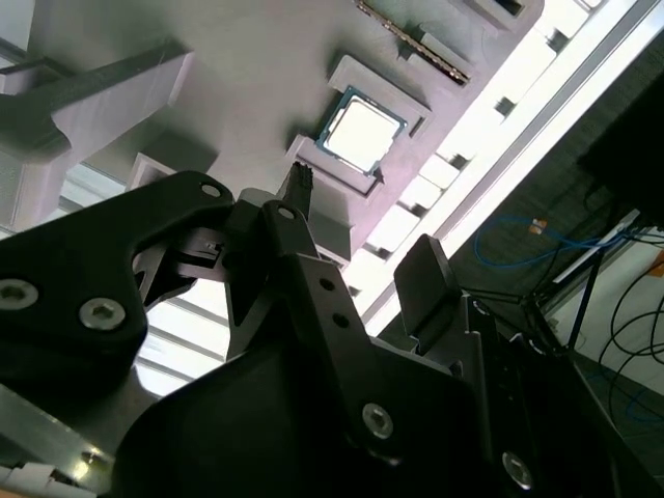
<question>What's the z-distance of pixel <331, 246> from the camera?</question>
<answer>Around 9 in.</answer>
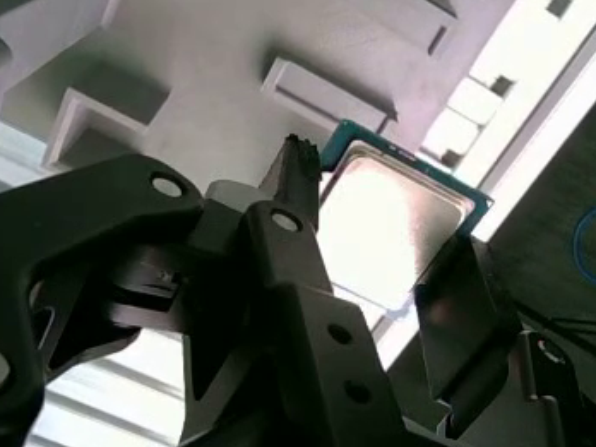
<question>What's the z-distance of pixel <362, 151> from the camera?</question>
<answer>Around 6 in.</answer>
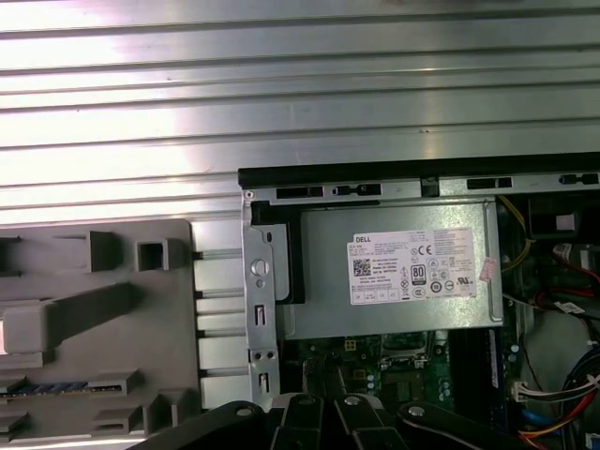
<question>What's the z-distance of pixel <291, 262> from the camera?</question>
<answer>Around 8 in.</answer>
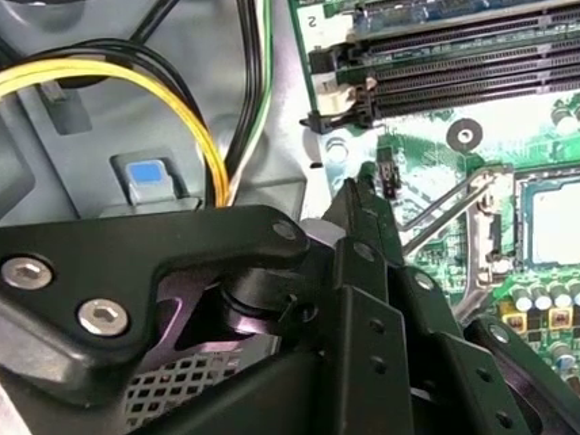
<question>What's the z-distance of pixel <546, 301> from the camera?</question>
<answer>Around 8 in.</answer>
